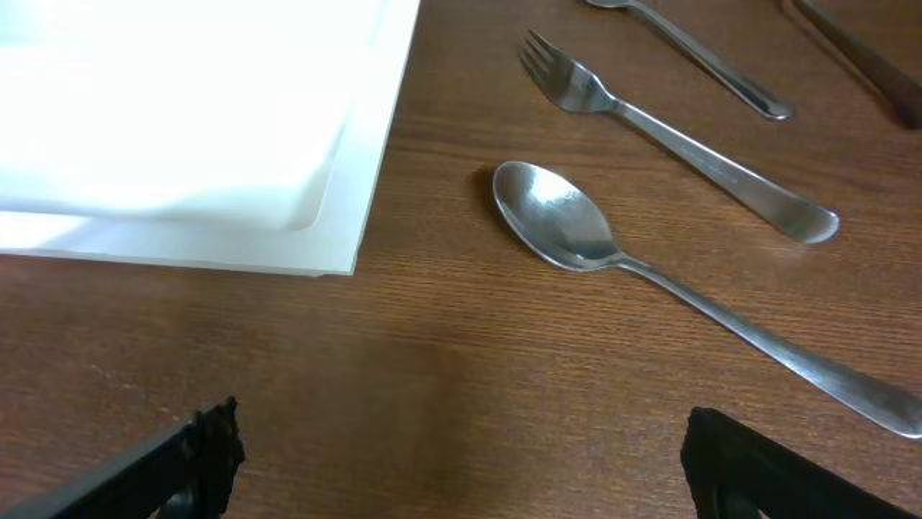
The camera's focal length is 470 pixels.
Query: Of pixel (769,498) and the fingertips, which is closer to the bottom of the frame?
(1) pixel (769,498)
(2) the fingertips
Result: 1
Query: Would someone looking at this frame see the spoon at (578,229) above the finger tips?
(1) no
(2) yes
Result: 2
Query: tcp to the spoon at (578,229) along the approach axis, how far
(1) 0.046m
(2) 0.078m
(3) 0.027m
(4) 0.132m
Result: 4
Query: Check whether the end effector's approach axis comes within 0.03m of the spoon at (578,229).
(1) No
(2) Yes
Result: 1
